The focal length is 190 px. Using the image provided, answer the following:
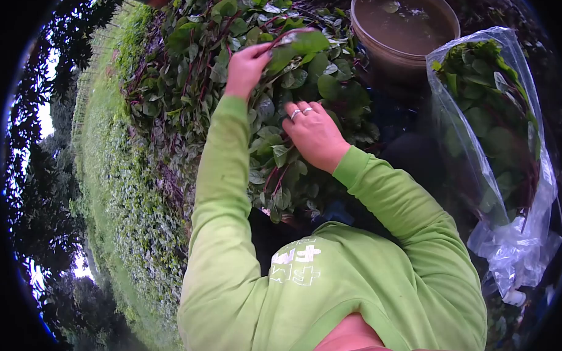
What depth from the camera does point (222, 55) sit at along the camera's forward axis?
16.64 inches

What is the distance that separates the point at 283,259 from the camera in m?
0.28

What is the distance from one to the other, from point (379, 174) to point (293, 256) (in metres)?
0.19

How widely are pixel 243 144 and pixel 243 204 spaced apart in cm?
11.4

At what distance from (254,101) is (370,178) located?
14.58 inches

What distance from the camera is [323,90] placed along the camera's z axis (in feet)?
1.39

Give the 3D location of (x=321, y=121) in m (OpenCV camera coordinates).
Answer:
(0.072, -0.096, 0.319)

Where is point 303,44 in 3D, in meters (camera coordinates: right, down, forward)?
(0.046, -0.285, 0.336)

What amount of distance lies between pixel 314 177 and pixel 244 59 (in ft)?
1.50

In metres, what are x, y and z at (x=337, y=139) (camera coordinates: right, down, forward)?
(0.099, -0.063, 0.315)

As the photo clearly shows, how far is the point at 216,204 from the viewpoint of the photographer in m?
0.31

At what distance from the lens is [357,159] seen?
0.28 m

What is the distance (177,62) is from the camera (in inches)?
21.38

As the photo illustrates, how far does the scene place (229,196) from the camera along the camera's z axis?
12.86 inches

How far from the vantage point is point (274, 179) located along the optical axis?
425mm

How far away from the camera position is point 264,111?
19.21 inches

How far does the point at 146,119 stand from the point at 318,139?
88.4cm
